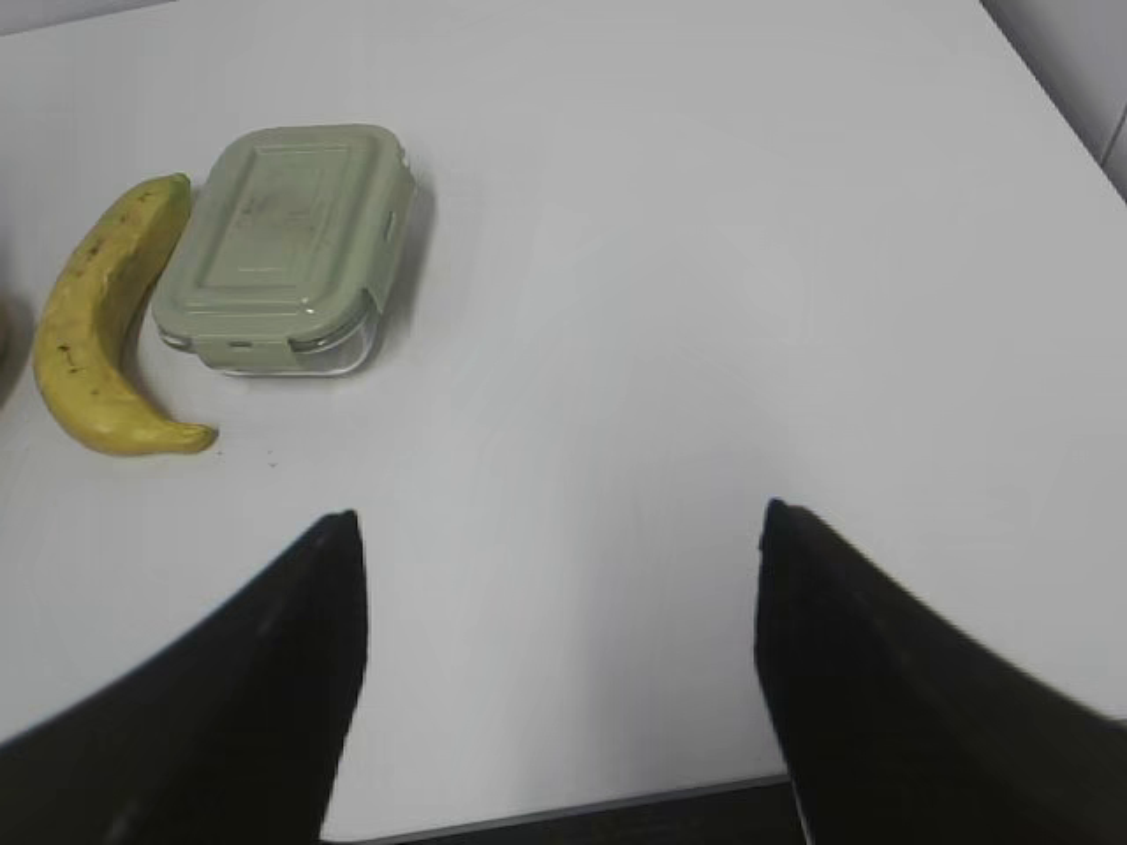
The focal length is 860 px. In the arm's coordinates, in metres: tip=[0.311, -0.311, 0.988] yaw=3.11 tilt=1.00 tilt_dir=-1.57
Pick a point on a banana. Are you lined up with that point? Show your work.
Banana: at (115, 264)
Where the gripper would land if it went straight down: (578, 805)
Offset right in the image ≈ -0.236 m
Offset up in the image ≈ 0.264 m
Image right, in the arm's axes = (cos(yaw), sin(yaw)) = (cos(3.11), sin(3.11)) = (-1.000, 0.032)
Image up, in the arm's axes = (-sin(yaw), cos(yaw)) = (-0.032, -1.000)
Move = offset right * image right + offset up * image up = -0.236 * (-1.000, 0.032) + 0.264 * (-0.032, -1.000) = (0.228, -0.272) m
New position = tip + move = (0.311, -0.311) + (0.228, -0.272) = (0.539, -0.583) m
Length of the move = sqrt(0.228^2 + (-0.272)^2) = 0.355 m
Lined up (within 0.02 m)? 0.355 >= 0.02, so no
